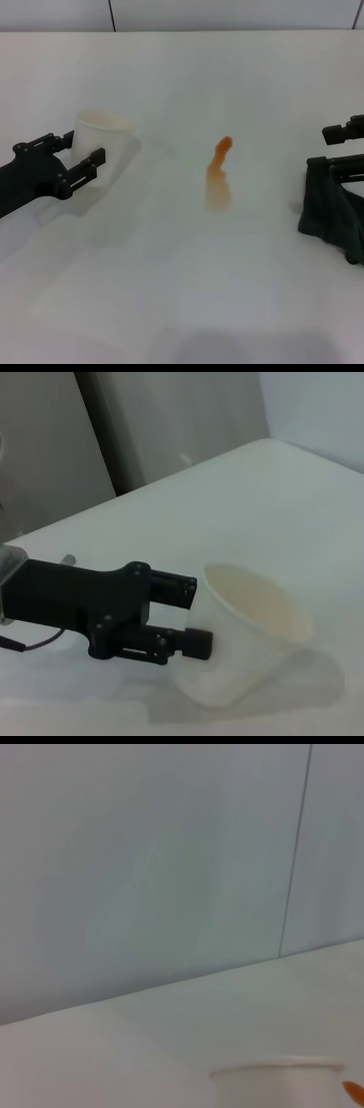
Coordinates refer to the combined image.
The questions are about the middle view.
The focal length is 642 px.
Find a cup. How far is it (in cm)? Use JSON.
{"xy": [243, 631], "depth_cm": 42.9}
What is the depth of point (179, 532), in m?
0.705
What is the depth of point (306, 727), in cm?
43.8
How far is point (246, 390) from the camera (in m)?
0.954
